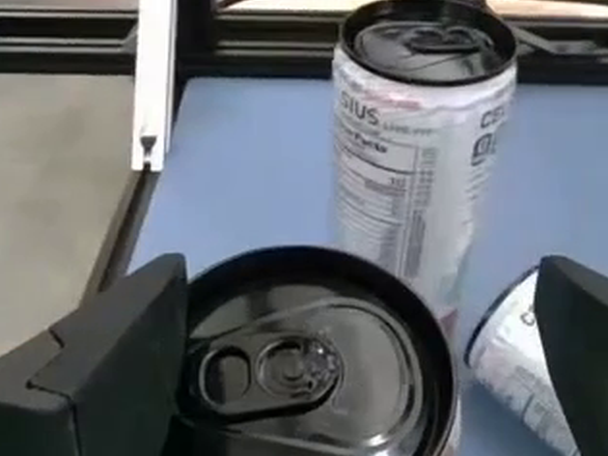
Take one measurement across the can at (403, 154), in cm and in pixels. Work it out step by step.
Physical size ≈ 4.9 cm
Opposite edges: (335, 137), (488, 176)
Apparent size = √((488 - 335)² + (176 - 137)²) = 158 px
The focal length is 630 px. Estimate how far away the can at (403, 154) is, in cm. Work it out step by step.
Depth = focal length · physical size / apparent size = 630 · 4.9 / 158 = 19.5 cm
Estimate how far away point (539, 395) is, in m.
0.228
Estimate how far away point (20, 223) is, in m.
1.533
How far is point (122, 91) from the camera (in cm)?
196.5
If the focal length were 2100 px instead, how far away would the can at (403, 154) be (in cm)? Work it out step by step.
Depth = focal length · physical size / apparent size = 2100 · 4.9 / 158 = 65.1 cm
